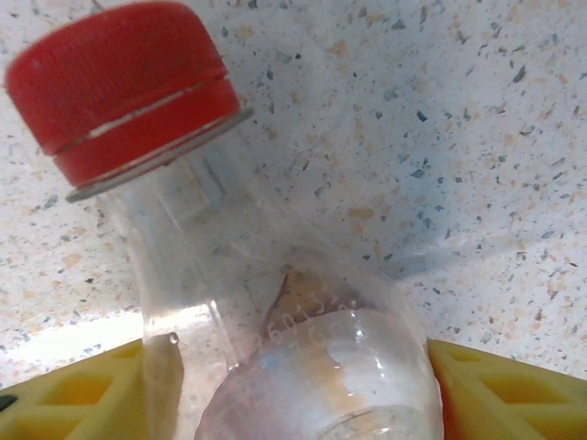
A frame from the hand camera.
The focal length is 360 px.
pixel <251, 152> vs pixel <460, 376> nearer camera: pixel <460, 376>
pixel <262, 318> distance from lens: 0.080 metres
measured depth of pixel <320, 239>: 0.104 metres
distance pixel <251, 152> to pixel <454, 149>: 0.056 metres
pixel <454, 149> camera distance: 0.100 metres
pixel <175, 261> depth (from camera): 0.094 metres
pixel <506, 27> depth value: 0.090 metres
